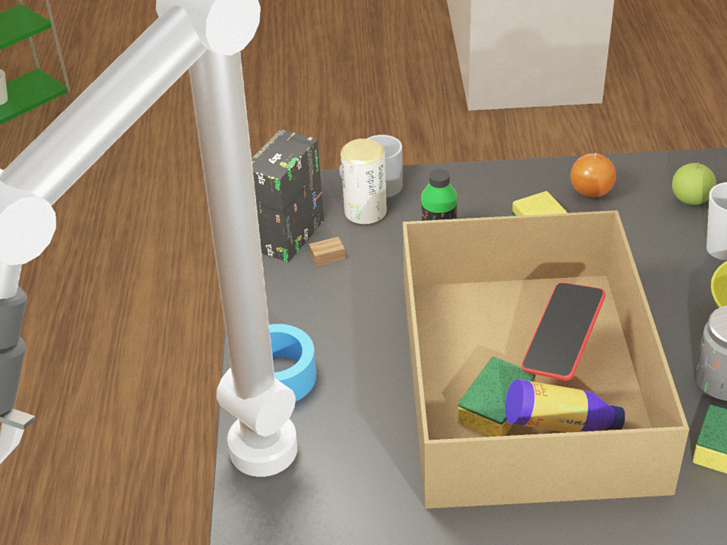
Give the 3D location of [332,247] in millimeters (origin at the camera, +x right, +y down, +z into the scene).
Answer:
(-47, -37, 1713)

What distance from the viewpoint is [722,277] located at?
5.298ft

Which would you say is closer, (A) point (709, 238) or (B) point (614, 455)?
(B) point (614, 455)

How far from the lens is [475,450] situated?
131.0cm

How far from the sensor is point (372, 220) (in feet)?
5.84

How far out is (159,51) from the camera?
101.5cm

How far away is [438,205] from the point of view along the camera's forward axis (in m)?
1.68

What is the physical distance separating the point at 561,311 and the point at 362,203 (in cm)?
38.9

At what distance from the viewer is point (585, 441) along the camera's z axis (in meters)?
1.31

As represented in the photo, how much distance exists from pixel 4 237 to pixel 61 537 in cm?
130.5

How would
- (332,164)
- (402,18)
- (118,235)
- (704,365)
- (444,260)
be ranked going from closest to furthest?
(704,365), (444,260), (118,235), (332,164), (402,18)

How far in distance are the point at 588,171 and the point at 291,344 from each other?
1.828 feet

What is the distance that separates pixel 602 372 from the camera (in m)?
1.53

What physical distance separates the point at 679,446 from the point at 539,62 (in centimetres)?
190.1

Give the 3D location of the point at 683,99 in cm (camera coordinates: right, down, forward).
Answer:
(88.0, -47.6, 315.5)

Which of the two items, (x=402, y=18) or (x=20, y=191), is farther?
(x=402, y=18)

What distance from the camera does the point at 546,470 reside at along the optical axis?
52.68 inches
